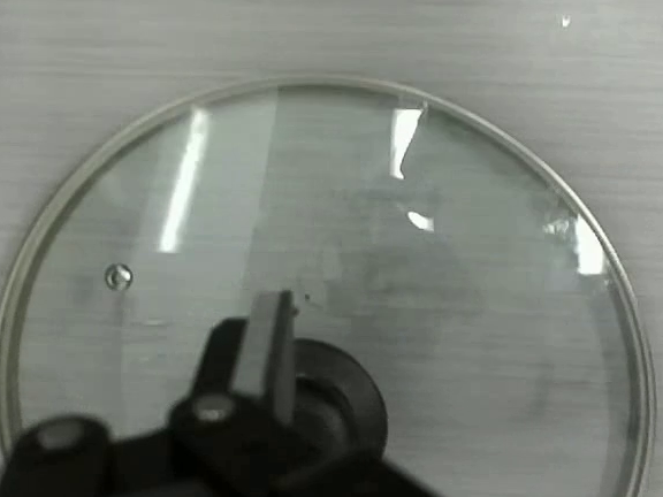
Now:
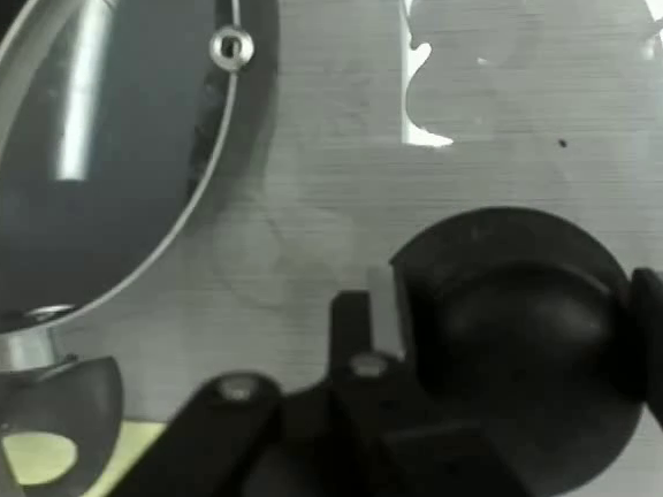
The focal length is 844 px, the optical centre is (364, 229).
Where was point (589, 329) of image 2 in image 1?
moved
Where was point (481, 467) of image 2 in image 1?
on the gripper
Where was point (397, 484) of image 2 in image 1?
on the gripper
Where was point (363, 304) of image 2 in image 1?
on the gripper
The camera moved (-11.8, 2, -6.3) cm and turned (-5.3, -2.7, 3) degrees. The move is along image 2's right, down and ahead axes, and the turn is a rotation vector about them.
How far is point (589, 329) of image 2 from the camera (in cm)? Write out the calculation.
In image 1: it moved, so can't triangulate
Depth ≈ 15.4 cm
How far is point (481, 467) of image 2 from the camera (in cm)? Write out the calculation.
In image 1: it moves with the camera, so can't triangulate
Depth ≈ 9.7 cm
